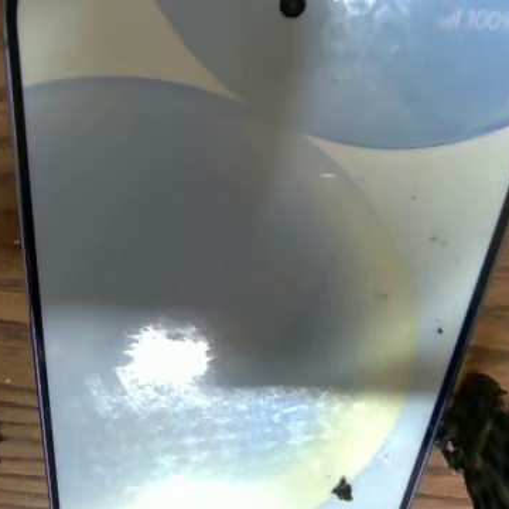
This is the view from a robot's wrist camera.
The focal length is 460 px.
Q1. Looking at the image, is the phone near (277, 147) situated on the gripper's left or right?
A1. Right, I think.

